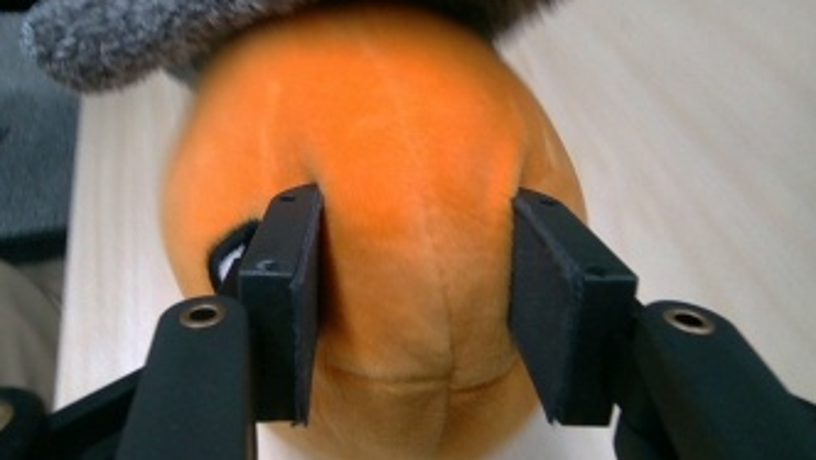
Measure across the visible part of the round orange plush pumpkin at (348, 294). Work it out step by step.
Physical size ≈ 8.8 cm
Edges: (311, 450), (419, 8)
Apparent size = √((419 − 311)² + (450 − 8)²) = 455 px
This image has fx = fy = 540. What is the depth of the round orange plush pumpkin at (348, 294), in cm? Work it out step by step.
Distance = focal length × physical size / apparent size = 540 × 8.8 / 455 = 10.4 cm
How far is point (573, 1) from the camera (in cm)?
37.4
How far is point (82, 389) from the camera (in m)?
0.191
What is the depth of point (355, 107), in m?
0.103
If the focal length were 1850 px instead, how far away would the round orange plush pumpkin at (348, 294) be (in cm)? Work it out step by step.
Distance = focal length × physical size / apparent size = 1850 × 8.8 / 455 = 35.8 cm
